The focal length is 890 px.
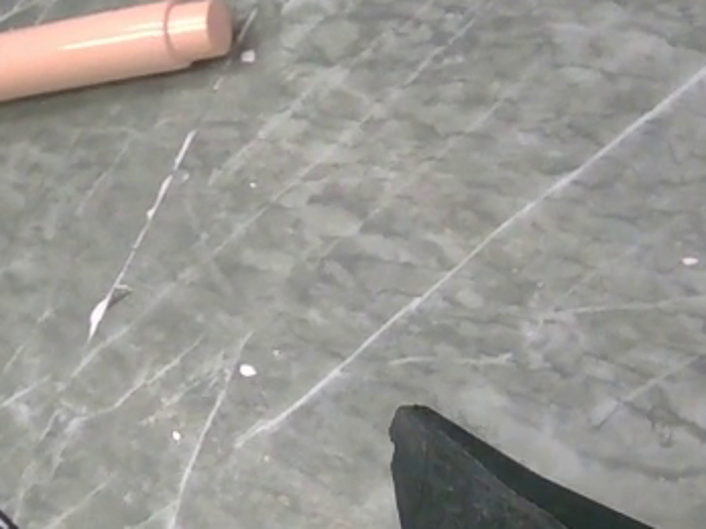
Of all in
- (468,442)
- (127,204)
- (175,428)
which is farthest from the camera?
(127,204)

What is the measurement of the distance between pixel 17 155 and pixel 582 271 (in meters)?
0.291

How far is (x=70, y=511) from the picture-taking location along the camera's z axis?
1.315ft

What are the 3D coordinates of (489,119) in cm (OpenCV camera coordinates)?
(5.0, -5.5, 35.7)

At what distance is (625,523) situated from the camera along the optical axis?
3.85 inches

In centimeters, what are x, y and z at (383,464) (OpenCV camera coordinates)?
(1.1, 7.8, 34.8)

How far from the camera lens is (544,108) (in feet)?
1.147

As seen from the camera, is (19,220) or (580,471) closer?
(580,471)

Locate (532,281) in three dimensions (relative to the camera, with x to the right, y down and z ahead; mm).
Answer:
(63, 7, 340)

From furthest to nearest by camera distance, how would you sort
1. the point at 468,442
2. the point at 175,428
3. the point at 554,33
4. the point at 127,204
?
the point at 127,204 → the point at 175,428 → the point at 554,33 → the point at 468,442

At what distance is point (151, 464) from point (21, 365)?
9.6 centimetres

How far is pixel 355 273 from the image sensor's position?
36.6cm

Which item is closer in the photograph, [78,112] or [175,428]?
[175,428]

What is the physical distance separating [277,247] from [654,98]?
0.497ft

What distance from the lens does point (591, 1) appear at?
1.149 feet

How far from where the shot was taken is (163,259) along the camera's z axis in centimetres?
40.5

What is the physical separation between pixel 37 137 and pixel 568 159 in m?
0.265

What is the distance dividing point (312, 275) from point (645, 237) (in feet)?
0.411

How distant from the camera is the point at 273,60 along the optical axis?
15.72 inches

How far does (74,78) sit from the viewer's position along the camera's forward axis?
418mm

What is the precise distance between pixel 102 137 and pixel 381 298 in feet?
0.562

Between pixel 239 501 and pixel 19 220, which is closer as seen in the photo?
pixel 239 501

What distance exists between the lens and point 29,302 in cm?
43.3
